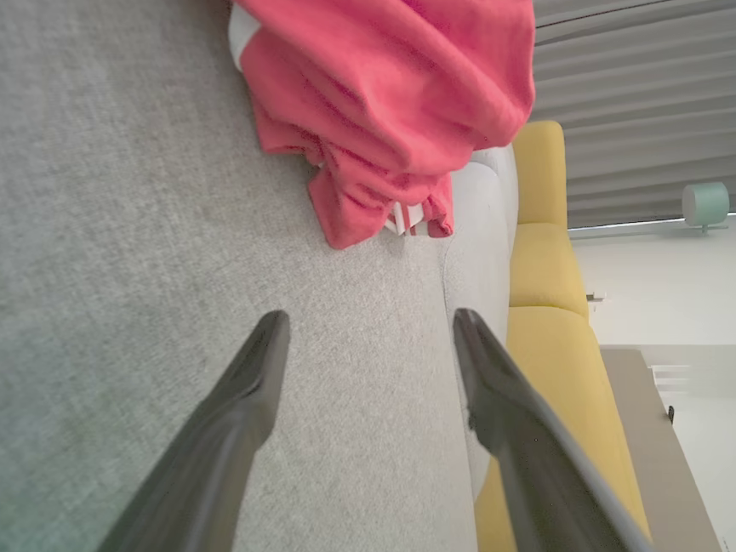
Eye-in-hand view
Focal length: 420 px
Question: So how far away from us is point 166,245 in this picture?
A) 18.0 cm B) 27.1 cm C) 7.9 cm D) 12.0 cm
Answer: D

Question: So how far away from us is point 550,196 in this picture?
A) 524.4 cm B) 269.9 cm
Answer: B

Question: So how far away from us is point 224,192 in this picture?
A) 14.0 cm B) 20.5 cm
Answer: A

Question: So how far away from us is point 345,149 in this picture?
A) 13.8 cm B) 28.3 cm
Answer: A

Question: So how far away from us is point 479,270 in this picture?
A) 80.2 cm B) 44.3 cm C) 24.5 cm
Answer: A

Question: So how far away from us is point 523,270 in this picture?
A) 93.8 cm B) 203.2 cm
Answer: B

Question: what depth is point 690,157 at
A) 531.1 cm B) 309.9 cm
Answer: B

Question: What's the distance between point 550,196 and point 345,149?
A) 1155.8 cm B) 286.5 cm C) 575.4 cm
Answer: B

